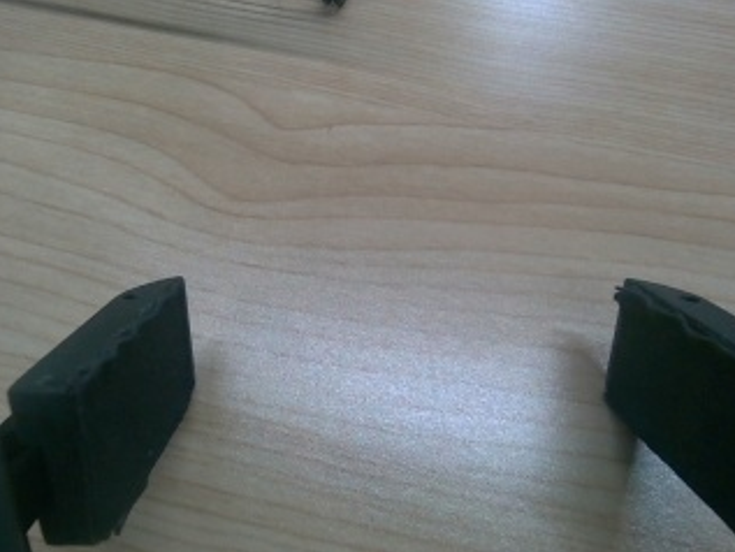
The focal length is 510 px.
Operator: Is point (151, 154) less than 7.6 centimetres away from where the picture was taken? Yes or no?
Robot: No
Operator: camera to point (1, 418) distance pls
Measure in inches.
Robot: 3.8 inches
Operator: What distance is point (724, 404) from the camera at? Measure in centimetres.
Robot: 6.6 centimetres
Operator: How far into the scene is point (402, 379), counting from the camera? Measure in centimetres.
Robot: 10.3 centimetres
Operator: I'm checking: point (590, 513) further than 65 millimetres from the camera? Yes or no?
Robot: Yes
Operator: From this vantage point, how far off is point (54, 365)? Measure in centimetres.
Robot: 6.0 centimetres
